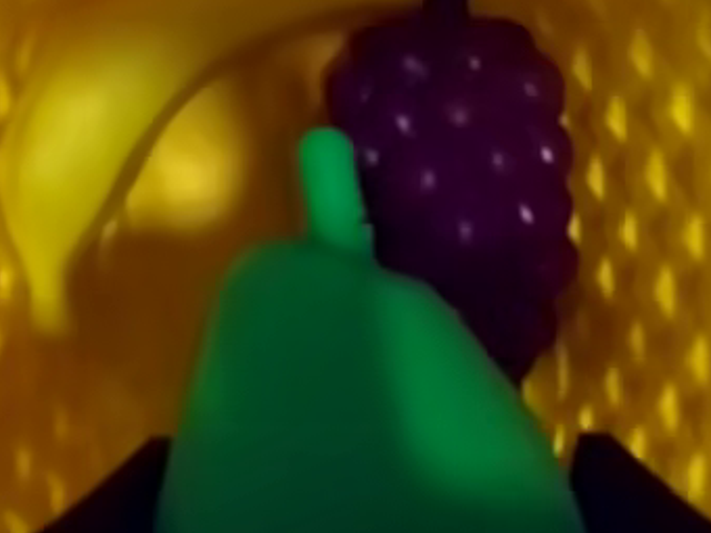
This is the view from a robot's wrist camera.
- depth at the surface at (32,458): 16.7 centimetres
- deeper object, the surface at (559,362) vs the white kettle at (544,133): not in view
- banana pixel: (103,118)
